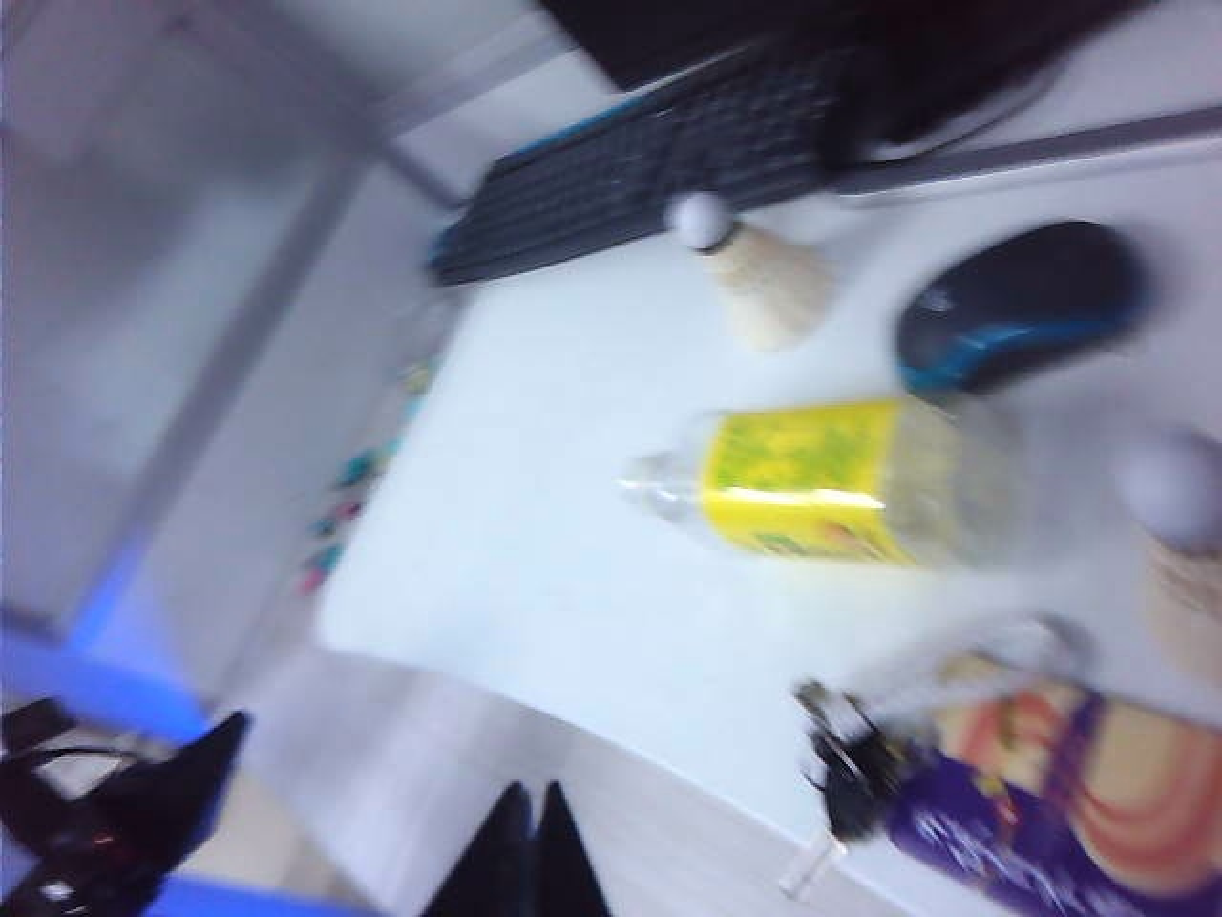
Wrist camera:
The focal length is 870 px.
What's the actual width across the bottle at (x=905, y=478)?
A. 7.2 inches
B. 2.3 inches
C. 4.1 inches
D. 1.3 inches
B
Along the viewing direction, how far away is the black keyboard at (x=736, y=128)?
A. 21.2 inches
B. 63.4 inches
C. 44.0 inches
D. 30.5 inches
A
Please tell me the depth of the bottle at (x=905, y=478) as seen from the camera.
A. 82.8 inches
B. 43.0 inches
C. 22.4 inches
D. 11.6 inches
D
